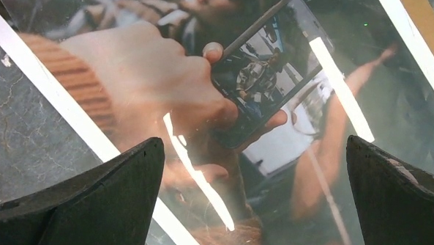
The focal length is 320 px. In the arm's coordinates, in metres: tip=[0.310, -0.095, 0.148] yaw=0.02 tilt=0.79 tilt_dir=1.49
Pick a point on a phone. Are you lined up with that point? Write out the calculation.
Phone: at (236, 72)
Where the gripper would land if lowered vertically: (238, 108)
Error right in the picture ≈ -0.002 m
Error up in the picture ≈ 0.032 m
Picture right, in the arm's axes = (cos(yaw), sin(yaw)) = (cos(0.02), sin(0.02)) = (1.000, 0.020)
Picture up, in the arm's axes = (-sin(yaw), cos(yaw)) = (-0.020, 1.000)
Move = error right × picture right + error up × picture up = -0.002 × (1.000, 0.020) + 0.032 × (-0.020, 1.000) = (-0.003, 0.032) m
New position = tip + move = (0.310, -0.095) + (-0.003, 0.032) = (0.307, -0.063) m
Distance to move = √((-0.003)² + 0.032²) = 0.032 m
Lined up (within 0.02 m)? 0.032 ≥ 0.02, so no
